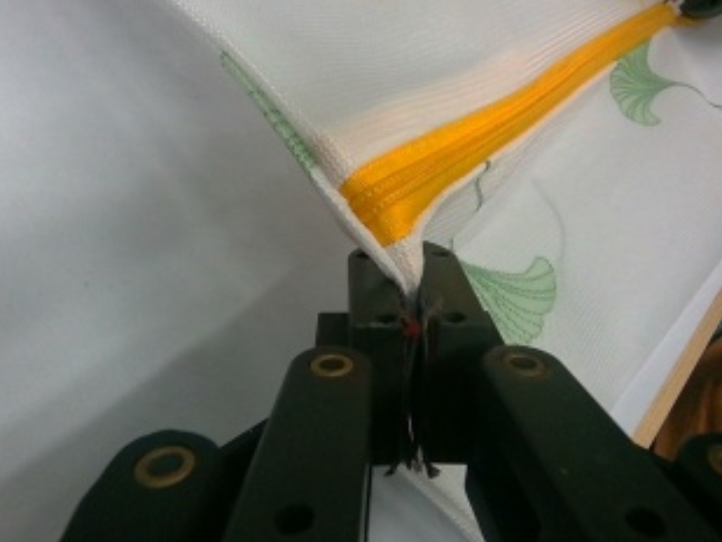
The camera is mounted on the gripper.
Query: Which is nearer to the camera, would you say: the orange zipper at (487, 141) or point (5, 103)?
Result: Point (5, 103) sits closer.
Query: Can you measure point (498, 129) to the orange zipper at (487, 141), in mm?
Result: ~9 mm
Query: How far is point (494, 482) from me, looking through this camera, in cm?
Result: Looks like 7 cm.
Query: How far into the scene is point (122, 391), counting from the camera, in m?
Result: Depth: 0.11 m.
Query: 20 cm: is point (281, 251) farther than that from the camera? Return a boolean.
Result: False
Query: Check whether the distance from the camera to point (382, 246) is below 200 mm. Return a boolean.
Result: True
